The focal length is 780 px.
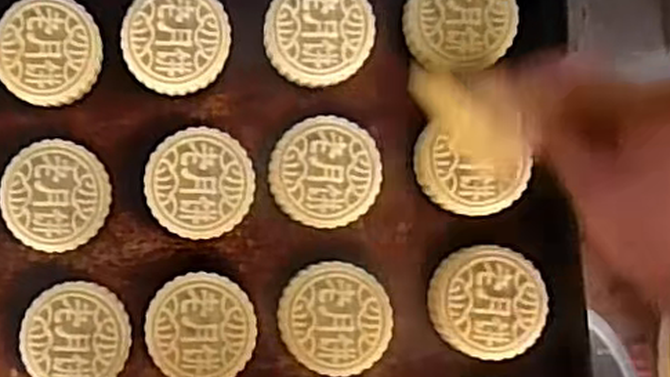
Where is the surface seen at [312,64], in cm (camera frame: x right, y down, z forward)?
(-1.6, -8.1, 51.3)

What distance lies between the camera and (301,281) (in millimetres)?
508

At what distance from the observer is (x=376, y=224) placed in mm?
540

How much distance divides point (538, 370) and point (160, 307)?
0.818ft

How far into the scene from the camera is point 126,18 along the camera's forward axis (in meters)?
0.491

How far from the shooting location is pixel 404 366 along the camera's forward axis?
54.0cm

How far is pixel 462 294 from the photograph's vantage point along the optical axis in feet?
1.723

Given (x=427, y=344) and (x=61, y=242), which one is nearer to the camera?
(x=61, y=242)

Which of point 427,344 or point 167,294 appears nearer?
point 167,294

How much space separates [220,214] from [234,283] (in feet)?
0.150

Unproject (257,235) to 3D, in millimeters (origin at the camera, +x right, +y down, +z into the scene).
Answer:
(-53, 32, 522)

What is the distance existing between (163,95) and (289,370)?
0.667 feet

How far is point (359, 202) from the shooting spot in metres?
0.514

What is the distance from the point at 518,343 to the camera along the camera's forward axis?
52.7cm

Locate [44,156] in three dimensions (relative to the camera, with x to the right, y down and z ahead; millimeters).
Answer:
(-186, -20, 477)

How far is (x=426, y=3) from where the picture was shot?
52.9cm

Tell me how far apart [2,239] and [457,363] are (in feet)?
1.036

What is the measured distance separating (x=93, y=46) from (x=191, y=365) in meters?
0.217

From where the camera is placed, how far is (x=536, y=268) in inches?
21.08

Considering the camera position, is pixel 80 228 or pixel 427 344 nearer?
pixel 80 228
